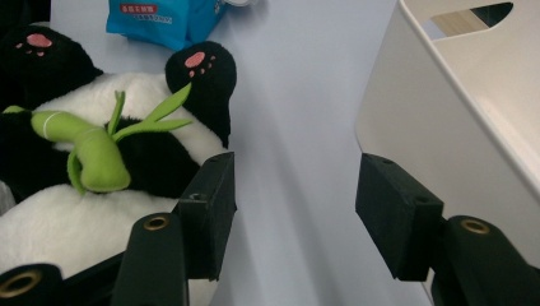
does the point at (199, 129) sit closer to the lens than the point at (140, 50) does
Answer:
yes
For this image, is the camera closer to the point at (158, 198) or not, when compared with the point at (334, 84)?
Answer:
yes
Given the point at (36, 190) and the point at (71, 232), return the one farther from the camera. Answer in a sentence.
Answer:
That's the point at (36, 190).
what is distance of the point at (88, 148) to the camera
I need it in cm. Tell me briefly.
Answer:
13.7 cm, roughly.
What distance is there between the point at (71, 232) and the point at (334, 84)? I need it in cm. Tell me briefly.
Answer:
approx 28.4 cm
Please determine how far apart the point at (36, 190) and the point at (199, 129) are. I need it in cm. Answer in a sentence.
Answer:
The distance is about 10.6 cm.
